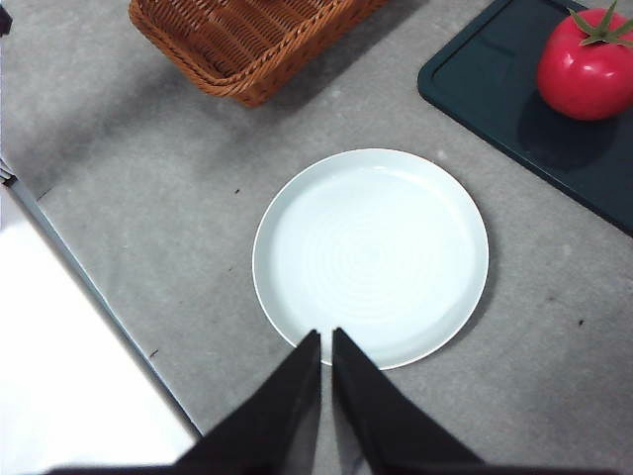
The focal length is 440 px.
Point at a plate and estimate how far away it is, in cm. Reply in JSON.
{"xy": [296, 298], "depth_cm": 36.2}
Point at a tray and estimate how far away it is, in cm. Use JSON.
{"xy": [496, 89], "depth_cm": 40.1}
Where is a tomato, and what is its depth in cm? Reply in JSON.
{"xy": [590, 67], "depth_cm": 32.1}
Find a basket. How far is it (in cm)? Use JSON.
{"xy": [246, 41], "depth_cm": 48.0}
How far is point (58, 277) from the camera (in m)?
0.423
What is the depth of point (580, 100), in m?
0.336
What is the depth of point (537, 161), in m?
0.363
